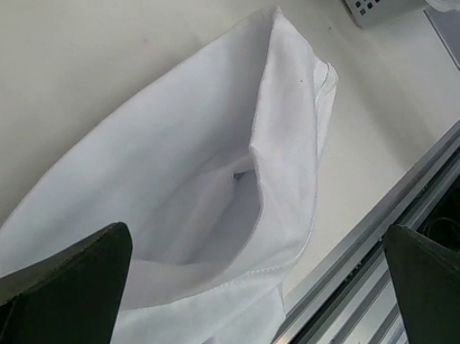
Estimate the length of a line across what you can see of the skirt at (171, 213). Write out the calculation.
Actual size: about 17.9 cm
Opposite edges: (95, 126), (276, 331)
Size in pixels = sqrt((276 - 95)^2 + (331 - 126)^2) = 273 px
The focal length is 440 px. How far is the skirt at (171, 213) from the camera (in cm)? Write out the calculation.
Distance = focal length * actual size / size in pixels = 440 * 17.9 / 273 = 28.8 cm
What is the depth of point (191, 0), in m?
0.389
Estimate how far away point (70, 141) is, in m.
0.287
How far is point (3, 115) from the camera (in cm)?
26.8
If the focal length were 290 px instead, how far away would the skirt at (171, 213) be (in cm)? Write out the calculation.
Distance = focal length * actual size / size in pixels = 290 * 17.9 / 273 = 19.0 cm
